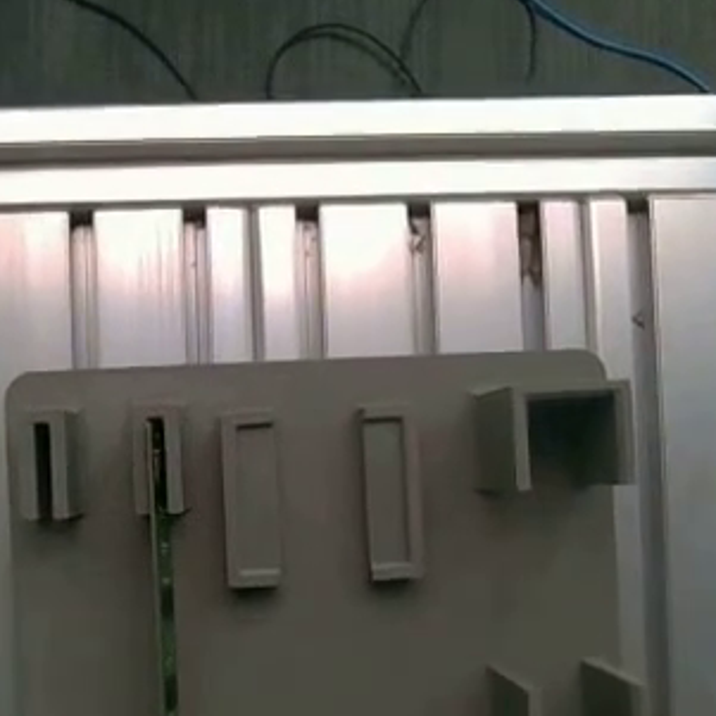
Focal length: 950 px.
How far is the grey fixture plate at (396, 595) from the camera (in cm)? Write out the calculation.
Physical size ≈ 19.7 cm
Opposite edges: (25, 691), (610, 665)
Size in the image = √((610 - 25)² + (691 - 665)²) = 586 px
Distance = focal length · physical size / size in the image = 950 · 19.7 / 586 = 31.9 cm
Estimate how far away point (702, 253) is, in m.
0.339
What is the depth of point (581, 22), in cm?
121.8
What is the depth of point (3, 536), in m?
0.326
